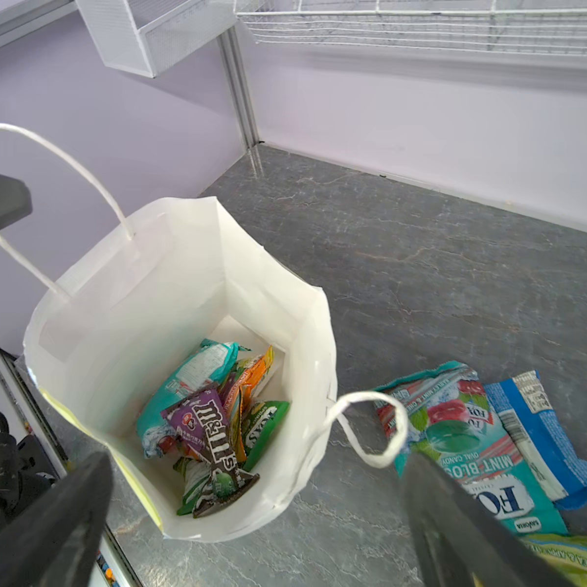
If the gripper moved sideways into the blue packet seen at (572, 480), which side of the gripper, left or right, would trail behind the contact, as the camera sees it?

left

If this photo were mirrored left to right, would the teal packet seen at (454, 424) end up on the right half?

no

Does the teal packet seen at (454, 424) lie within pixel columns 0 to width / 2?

no

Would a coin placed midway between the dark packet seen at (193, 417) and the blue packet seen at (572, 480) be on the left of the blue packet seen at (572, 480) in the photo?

yes

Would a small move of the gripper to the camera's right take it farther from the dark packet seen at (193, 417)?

yes

